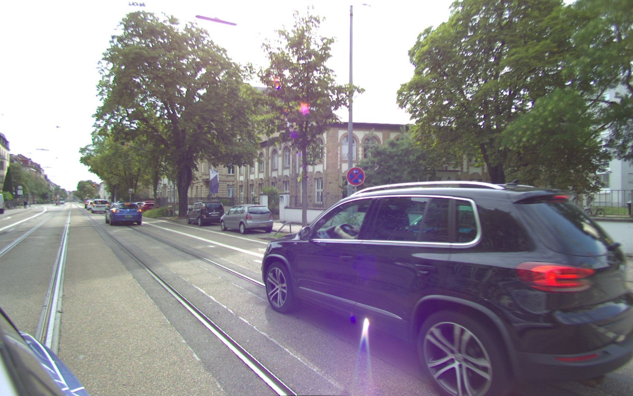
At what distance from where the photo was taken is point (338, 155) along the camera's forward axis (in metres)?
27.9

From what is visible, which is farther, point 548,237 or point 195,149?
point 195,149

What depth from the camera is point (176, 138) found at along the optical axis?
87.6 feet

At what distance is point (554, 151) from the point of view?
15281 mm

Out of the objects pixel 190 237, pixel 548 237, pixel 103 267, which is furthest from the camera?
pixel 190 237

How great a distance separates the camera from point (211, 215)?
21316mm

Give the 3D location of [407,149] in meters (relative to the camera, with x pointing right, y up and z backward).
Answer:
(6.22, 2.97, -21.29)

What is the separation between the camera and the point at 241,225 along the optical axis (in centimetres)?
1647

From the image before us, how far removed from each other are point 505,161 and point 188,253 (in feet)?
57.7

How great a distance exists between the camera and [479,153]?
19724 millimetres

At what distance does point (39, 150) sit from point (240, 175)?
33682mm

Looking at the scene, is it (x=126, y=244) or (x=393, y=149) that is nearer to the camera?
(x=126, y=244)

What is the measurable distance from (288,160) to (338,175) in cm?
789

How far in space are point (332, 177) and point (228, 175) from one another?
29.9 m

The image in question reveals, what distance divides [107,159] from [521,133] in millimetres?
52426

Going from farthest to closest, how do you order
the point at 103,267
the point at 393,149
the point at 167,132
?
1. the point at 167,132
2. the point at 393,149
3. the point at 103,267

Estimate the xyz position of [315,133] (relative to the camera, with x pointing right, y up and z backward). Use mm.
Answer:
(190, 2800, -14983)

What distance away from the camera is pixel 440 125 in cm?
2408

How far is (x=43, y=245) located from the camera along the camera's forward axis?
37.2 feet

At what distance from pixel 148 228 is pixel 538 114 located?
2119 centimetres

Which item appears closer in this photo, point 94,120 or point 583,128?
point 583,128

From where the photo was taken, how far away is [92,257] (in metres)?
8.81

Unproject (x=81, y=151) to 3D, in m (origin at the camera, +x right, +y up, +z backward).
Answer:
(-43.78, 8.40, -62.63)
